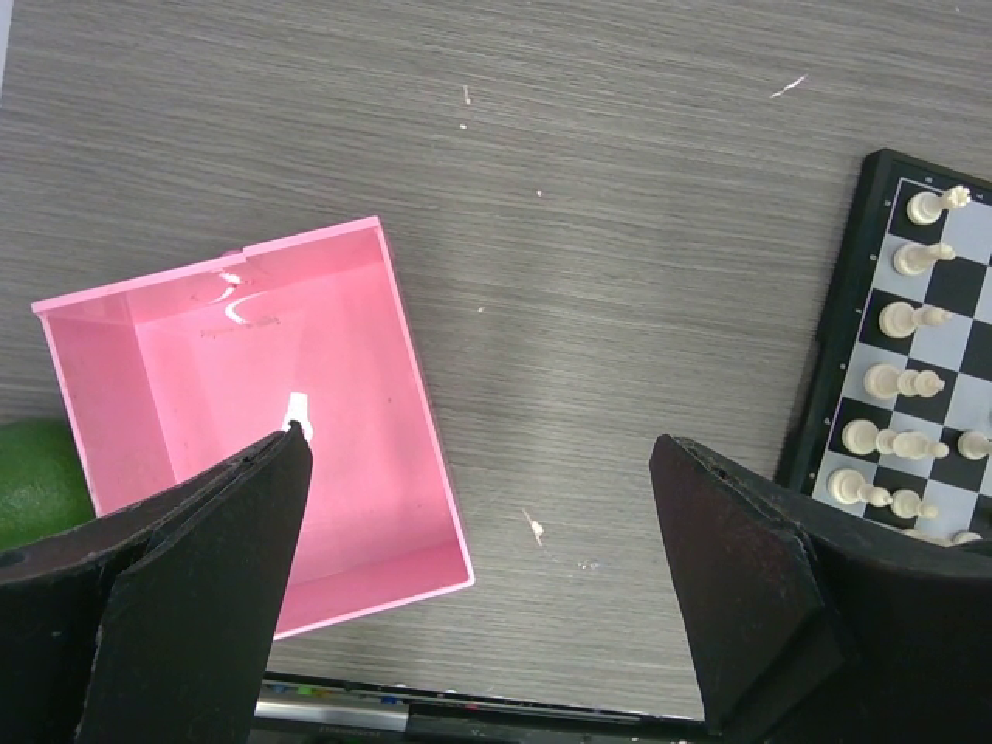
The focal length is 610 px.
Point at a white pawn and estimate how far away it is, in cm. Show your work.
Pixel: (901, 318)
Edge pixels: (879, 319), (949, 319)
Apparent size = 949 - 879 = 70 px
Physical size ≈ 3.8 cm
Depth = focal length · physical size / apparent size = 610 · 3.8 / 70 = 33.1 cm
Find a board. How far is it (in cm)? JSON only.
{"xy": [955, 349], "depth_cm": 34.0}
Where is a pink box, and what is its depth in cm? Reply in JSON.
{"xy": [183, 363], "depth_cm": 32.7}
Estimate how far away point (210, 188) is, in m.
0.33
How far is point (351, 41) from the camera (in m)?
0.33
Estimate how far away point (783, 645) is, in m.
0.09
